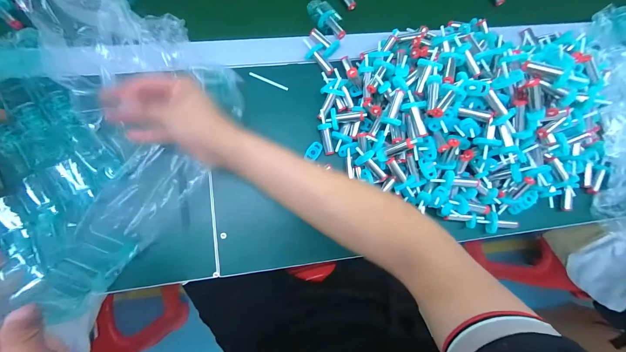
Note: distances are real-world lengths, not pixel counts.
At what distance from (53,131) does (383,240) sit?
43.7 centimetres

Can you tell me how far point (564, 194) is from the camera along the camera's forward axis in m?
0.426

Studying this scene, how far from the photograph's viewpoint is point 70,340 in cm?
51.3

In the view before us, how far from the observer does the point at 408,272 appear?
269mm

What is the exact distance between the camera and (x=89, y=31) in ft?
1.199

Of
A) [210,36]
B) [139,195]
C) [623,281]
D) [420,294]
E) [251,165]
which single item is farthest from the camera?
[623,281]

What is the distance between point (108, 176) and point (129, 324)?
22.86 inches

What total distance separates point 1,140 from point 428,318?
536 millimetres

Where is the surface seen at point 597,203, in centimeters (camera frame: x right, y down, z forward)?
(44.7, 4.3, 43.3)

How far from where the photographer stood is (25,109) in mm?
356

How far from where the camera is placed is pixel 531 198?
422mm

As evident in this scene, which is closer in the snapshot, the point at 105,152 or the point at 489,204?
the point at 105,152

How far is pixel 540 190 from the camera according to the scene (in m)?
0.424

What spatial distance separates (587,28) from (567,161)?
9.59 inches

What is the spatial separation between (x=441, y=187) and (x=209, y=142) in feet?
1.004

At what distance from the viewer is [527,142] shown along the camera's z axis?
0.368 metres

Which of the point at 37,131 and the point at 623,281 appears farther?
the point at 623,281

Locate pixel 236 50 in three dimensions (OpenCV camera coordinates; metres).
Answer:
(-0.111, -0.181, 0.398)

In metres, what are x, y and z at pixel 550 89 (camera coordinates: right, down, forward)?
(0.285, -0.104, 0.330)

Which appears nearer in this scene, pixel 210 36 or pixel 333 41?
pixel 333 41

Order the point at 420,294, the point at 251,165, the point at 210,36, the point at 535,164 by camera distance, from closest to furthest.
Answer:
the point at 420,294
the point at 251,165
the point at 535,164
the point at 210,36

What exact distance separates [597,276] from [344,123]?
27.82 inches

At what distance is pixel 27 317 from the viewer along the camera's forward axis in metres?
0.191
